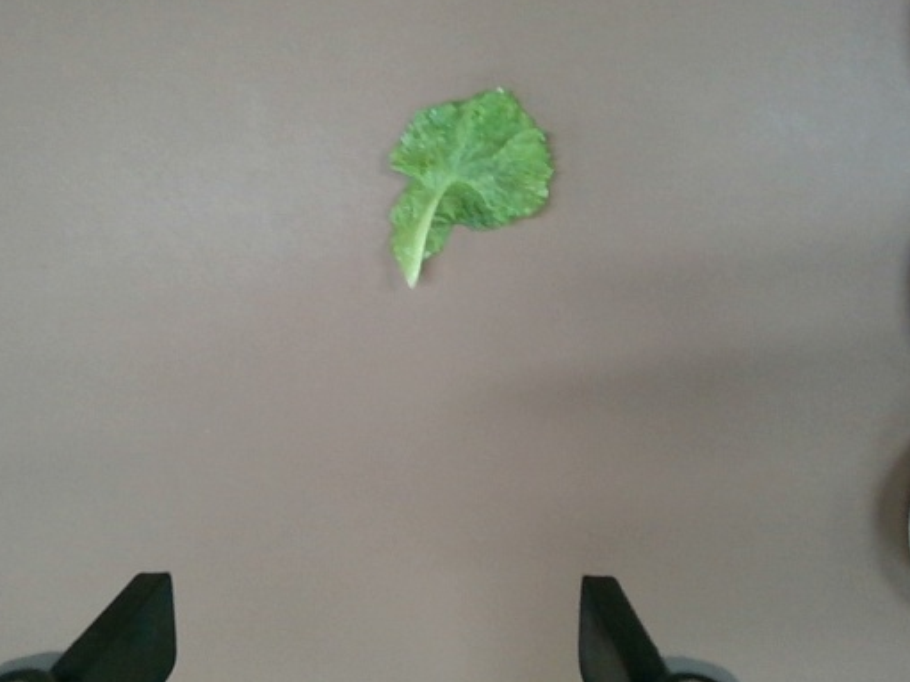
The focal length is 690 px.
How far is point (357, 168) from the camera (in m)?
0.589
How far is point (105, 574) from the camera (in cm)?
67.5
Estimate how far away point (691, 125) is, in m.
0.565
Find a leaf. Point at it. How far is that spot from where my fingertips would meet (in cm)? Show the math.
Where the fingertips would meet: at (377, 615), depth ≈ 16.4 cm
Leaf: at (476, 161), depth ≈ 56.6 cm
Forward = object depth - fingertip depth = 56.6 - 16.4 = 40.2 cm
Right of the fingertips ≈ 5.6 cm
Down from the fingertips ≈ -22.1 cm
Straight-line distance = √(forward² + right² + down²) = √(40.2² + 5.6² + (-22.1)²) = 46.2 cm
